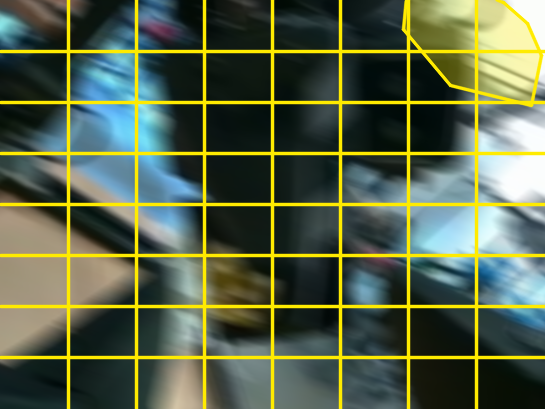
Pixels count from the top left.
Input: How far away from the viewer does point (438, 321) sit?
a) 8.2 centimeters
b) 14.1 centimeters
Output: a)
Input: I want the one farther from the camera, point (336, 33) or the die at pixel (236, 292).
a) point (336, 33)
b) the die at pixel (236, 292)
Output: a)
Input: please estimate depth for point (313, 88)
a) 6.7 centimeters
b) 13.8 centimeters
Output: b)
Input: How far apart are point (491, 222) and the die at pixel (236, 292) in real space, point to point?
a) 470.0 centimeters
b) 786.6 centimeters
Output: a)
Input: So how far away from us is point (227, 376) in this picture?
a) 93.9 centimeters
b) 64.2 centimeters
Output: b)
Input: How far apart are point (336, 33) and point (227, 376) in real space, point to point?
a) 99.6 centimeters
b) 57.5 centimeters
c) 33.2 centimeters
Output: b)
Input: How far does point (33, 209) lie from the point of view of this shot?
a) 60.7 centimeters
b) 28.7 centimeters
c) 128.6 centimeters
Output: a)
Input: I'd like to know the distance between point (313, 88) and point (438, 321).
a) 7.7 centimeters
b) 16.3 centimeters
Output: a)
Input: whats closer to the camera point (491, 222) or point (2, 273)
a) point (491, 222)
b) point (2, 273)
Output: b)
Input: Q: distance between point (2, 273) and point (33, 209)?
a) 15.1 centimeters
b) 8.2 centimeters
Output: a)
